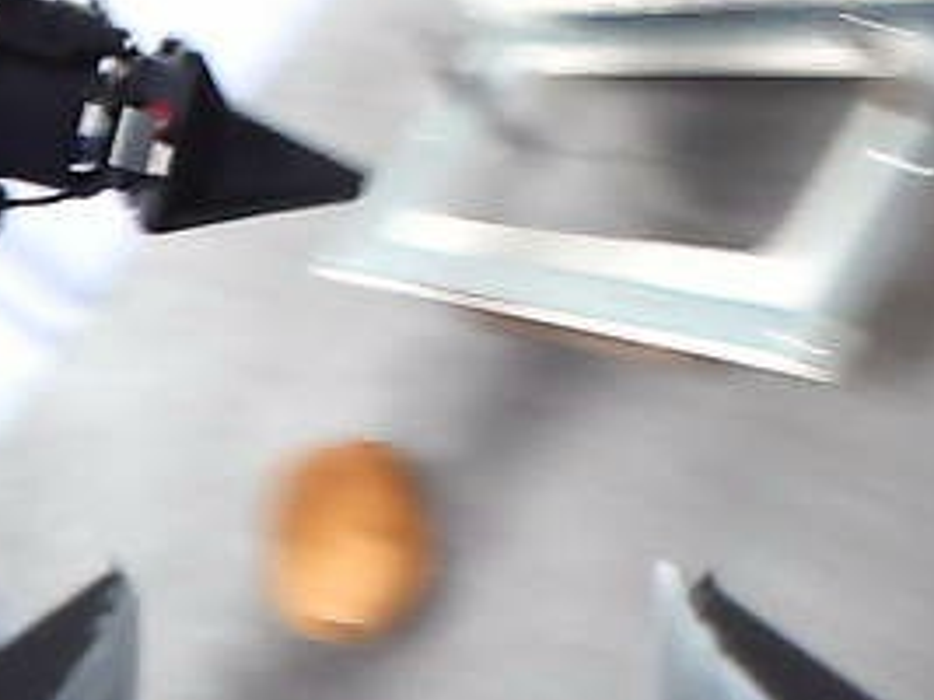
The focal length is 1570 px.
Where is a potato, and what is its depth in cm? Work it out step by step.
Position in the image: (351, 537)
Opposite edges: (351, 439), (351, 642)
Apparent size = 642 - 439 = 203 px
Actual size ≈ 8.1 cm
Distance from the camera = focal length × actual size / apparent size = 1570 × 8.1 / 203 = 62.6 cm
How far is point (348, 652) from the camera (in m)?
0.624
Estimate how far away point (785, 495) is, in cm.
53.1
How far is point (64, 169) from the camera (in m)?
0.491
